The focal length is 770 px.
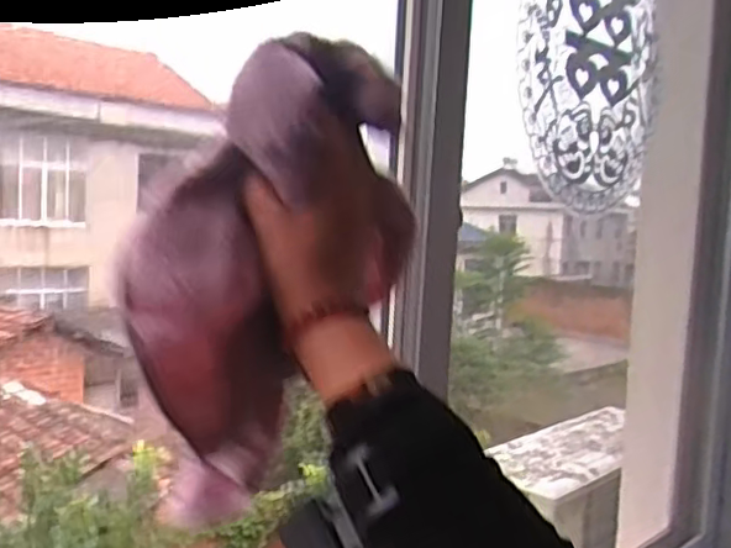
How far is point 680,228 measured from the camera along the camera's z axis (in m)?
1.034

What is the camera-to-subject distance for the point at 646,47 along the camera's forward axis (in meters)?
0.867

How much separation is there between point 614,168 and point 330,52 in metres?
0.489

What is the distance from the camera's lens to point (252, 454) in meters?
0.429

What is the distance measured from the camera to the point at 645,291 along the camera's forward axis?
1137 millimetres

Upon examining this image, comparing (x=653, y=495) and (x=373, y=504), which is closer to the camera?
(x=373, y=504)

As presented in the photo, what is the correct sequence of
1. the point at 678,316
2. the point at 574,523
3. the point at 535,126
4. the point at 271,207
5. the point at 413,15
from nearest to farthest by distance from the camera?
the point at 271,207 → the point at 413,15 → the point at 535,126 → the point at 678,316 → the point at 574,523

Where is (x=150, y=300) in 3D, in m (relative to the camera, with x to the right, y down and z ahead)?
(-0.107, 0.013, 0.384)

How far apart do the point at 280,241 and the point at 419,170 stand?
0.570ft

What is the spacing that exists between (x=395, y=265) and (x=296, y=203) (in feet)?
0.376

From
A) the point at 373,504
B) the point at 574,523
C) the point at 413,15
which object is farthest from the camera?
the point at 574,523

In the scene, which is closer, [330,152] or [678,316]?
[330,152]

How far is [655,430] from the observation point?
3.540ft

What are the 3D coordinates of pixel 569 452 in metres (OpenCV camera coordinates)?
(0.447, 0.390, 1.693)

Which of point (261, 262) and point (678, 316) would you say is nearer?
point (261, 262)

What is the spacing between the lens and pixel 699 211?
1.001m

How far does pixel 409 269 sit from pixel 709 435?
758mm

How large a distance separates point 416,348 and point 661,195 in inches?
24.58

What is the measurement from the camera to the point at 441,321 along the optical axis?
59.1cm

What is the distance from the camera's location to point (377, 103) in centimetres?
45.8

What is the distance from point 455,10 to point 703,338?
72.9 centimetres

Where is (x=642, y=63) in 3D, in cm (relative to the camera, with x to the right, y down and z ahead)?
(30.8, -23.4, 85.9)

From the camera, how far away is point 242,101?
0.424 m
